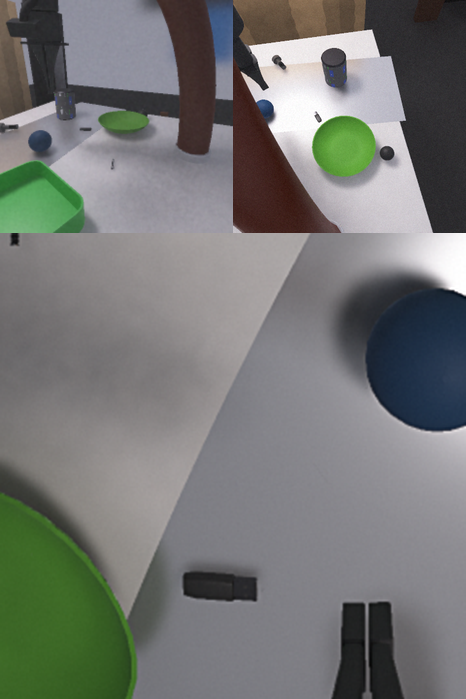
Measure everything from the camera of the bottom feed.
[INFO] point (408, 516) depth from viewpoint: 29.5cm
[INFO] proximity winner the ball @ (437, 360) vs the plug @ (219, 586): the ball
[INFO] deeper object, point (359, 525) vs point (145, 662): point (145, 662)
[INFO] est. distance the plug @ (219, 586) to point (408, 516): 10.1cm
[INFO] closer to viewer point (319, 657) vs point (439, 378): point (439, 378)
